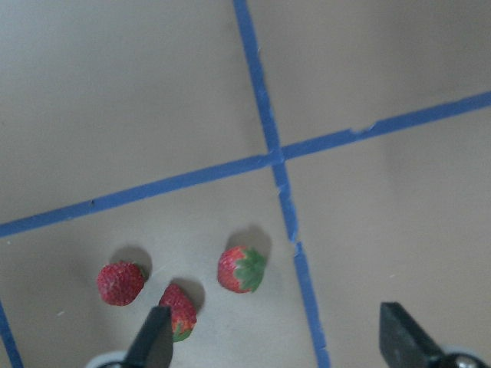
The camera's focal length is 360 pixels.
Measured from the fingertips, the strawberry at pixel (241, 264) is 7.4 cm away.
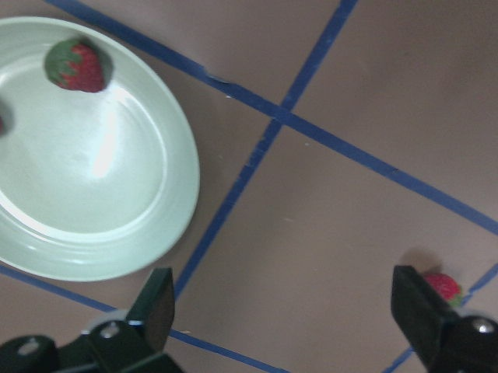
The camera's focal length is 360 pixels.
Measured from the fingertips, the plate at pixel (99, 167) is 17.5 cm away.
